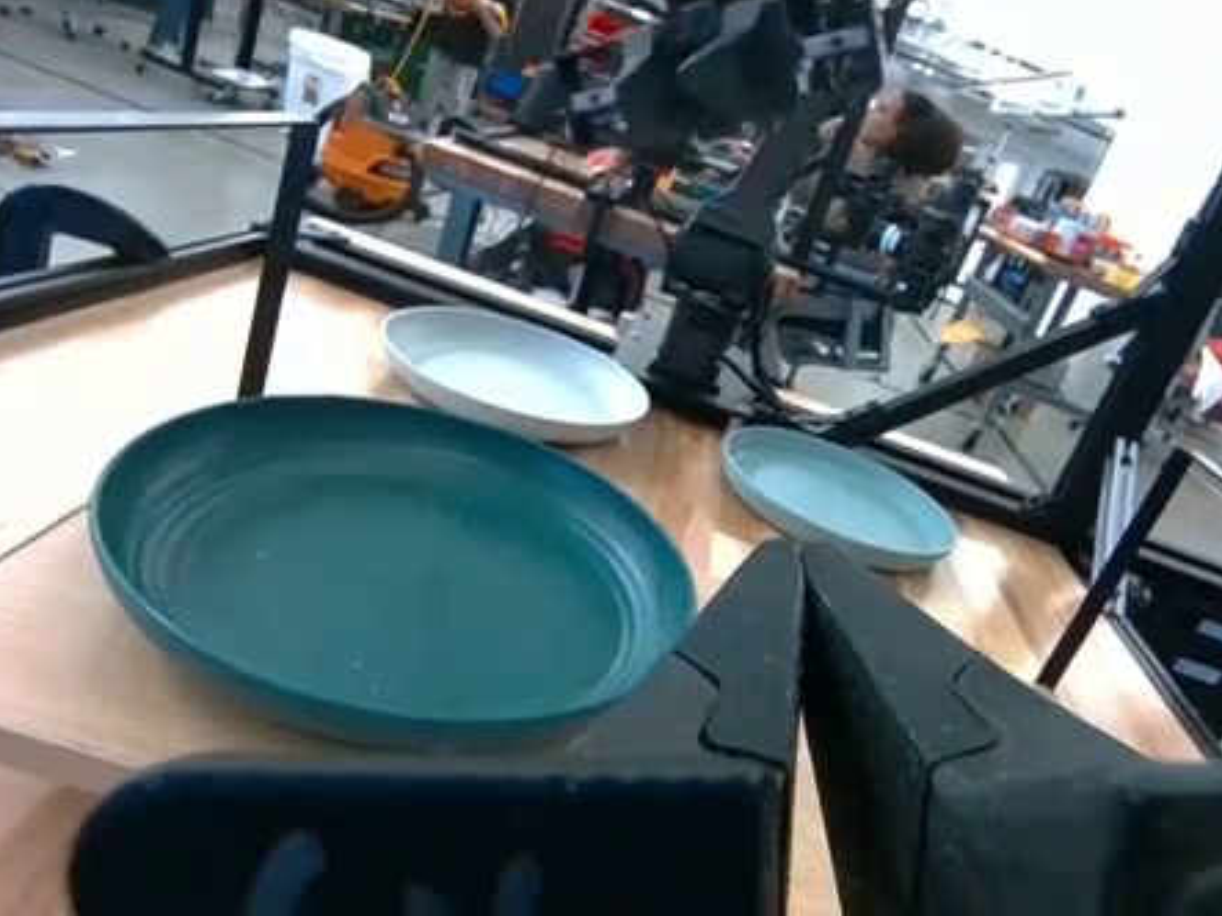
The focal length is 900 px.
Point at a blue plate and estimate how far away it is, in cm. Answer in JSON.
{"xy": [820, 492], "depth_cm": 70.1}
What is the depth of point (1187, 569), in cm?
79.6
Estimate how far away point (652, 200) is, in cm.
189.7
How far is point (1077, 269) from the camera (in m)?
4.04
